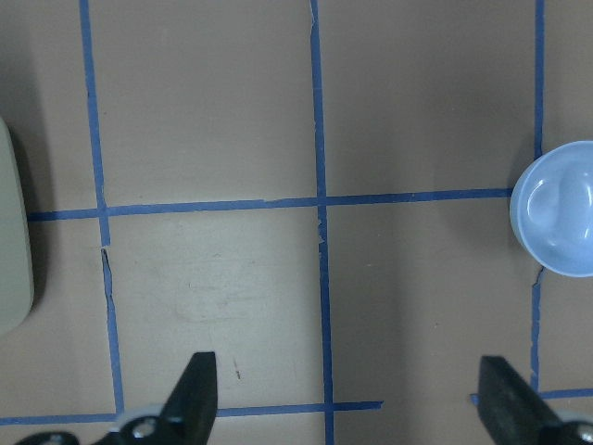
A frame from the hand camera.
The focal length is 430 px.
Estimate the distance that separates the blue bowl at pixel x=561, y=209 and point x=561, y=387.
Around 8.2 inches
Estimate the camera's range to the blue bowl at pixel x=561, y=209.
Around 18.4 inches
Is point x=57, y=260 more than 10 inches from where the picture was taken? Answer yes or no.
Yes
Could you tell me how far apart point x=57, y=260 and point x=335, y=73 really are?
Around 14.5 inches
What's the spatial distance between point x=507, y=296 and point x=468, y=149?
Around 6.8 inches
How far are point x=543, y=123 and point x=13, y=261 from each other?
Around 23.2 inches
